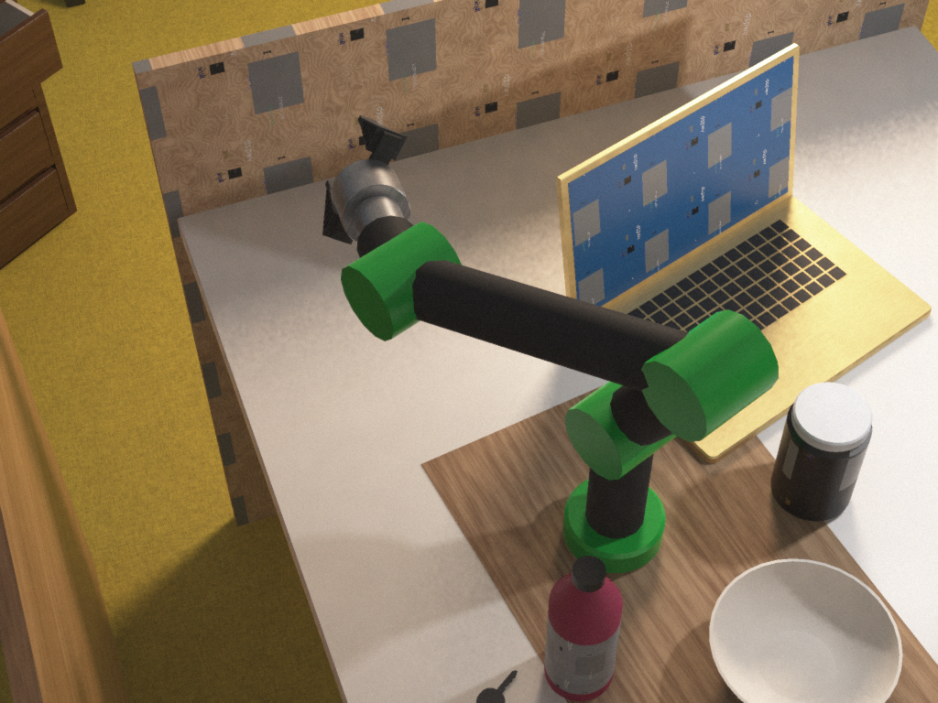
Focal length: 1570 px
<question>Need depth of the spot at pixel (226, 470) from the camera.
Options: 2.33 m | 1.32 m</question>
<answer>2.33 m</answer>
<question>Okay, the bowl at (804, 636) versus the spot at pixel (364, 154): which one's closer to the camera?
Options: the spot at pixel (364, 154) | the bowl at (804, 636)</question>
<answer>the bowl at (804, 636)</answer>
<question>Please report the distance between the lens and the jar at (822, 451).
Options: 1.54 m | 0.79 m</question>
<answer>1.54 m</answer>
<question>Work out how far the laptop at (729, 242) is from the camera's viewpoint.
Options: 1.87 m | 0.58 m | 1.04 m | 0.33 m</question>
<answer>1.87 m</answer>
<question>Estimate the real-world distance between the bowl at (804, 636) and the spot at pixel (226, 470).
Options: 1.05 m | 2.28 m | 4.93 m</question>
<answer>1.05 m</answer>
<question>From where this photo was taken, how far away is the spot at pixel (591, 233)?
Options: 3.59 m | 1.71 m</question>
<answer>1.71 m</answer>
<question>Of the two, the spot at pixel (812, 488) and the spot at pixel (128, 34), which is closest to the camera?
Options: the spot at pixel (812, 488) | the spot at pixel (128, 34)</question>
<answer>the spot at pixel (812, 488)</answer>
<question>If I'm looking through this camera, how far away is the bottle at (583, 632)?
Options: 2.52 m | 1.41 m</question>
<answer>1.41 m</answer>
